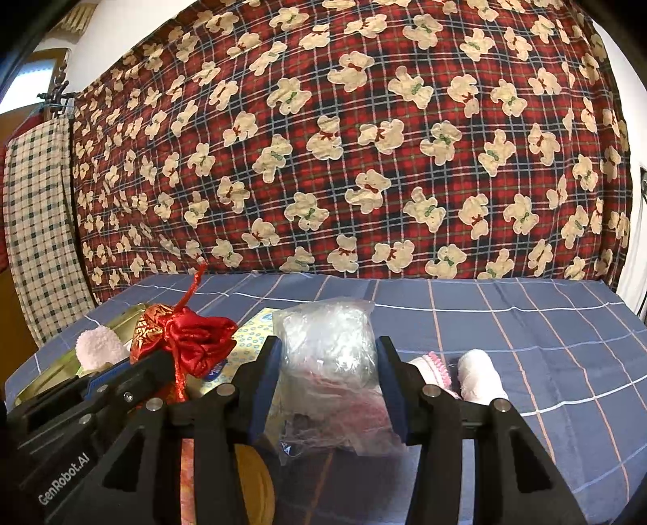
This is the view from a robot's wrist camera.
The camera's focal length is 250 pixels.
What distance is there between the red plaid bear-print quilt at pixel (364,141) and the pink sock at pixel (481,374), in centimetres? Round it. 35 centimetres
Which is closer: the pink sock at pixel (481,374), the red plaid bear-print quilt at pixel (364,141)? the pink sock
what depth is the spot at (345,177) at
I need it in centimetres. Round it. 38 centimetres
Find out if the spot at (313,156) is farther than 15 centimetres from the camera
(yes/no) yes
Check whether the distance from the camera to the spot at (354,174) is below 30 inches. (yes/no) yes
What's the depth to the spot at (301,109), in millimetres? 331 millimetres
